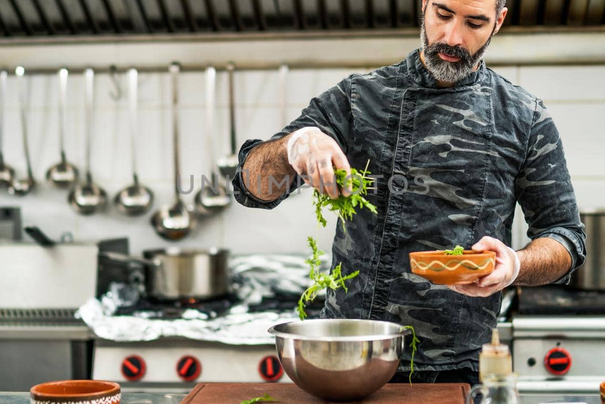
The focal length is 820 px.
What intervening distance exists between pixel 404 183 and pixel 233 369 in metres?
1.16

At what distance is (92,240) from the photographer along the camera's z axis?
11.4 ft

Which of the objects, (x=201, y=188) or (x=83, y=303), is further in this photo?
(x=201, y=188)

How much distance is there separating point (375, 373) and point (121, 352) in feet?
5.03

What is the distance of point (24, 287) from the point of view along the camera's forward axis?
10.2 feet

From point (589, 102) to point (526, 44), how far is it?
38 cm

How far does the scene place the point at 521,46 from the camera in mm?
3447

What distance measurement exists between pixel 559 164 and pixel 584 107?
1.56m

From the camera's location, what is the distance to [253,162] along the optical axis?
196cm

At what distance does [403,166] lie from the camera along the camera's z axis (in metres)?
2.08

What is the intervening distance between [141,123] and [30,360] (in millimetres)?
1192

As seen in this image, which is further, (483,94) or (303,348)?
(483,94)

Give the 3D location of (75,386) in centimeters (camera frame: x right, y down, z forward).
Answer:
(-47, 38, 169)

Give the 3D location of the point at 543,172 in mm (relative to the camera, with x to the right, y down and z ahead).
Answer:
(617, -77, 2088)

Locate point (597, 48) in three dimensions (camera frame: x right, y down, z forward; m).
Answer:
(1.25, -0.65, 3.44)

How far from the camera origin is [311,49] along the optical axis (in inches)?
139

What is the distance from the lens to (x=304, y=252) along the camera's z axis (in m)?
3.60

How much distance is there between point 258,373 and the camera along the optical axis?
2.87 meters

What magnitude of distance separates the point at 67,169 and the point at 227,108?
0.77 meters

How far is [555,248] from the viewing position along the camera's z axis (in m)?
1.94

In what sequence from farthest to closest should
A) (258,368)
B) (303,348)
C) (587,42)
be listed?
(587,42) > (258,368) > (303,348)

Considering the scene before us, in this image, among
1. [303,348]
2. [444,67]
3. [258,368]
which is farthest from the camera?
[258,368]

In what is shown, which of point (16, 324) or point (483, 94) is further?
point (16, 324)
